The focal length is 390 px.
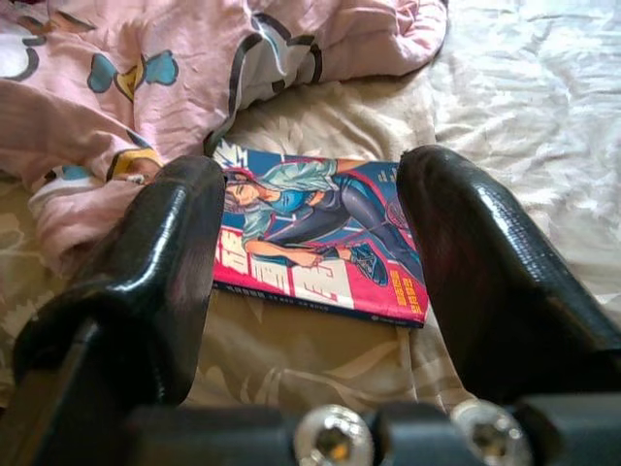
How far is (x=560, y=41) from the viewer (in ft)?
1.792

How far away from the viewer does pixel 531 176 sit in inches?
14.53

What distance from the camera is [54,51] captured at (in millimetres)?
441

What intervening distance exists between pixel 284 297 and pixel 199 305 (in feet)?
0.690

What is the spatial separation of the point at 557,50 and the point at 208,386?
60.7 cm

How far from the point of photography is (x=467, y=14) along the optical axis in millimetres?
602

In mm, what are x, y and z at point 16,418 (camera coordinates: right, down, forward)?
(-37, 24, 50)

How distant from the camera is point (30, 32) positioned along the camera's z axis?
0.526 metres

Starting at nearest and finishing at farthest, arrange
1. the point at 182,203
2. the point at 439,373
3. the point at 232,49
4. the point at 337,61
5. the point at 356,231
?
the point at 182,203, the point at 439,373, the point at 356,231, the point at 232,49, the point at 337,61

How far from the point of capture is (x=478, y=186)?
6.7cm

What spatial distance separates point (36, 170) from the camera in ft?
1.111

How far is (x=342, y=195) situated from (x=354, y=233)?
0.137 feet

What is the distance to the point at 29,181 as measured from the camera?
13.48 inches

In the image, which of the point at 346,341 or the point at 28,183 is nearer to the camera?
the point at 346,341

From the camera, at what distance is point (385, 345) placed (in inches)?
10.84

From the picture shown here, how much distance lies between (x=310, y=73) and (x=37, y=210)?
0.304 m

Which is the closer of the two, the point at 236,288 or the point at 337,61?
the point at 236,288

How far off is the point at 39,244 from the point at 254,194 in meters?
0.168

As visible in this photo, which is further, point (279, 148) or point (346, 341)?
point (279, 148)

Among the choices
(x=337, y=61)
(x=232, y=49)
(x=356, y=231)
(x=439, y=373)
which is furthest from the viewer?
(x=337, y=61)

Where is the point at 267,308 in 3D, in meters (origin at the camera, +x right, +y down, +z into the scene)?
(-0.029, 0.060, 0.290)

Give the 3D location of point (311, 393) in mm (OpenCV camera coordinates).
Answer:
(4, 117, 274)

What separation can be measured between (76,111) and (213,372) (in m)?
0.238
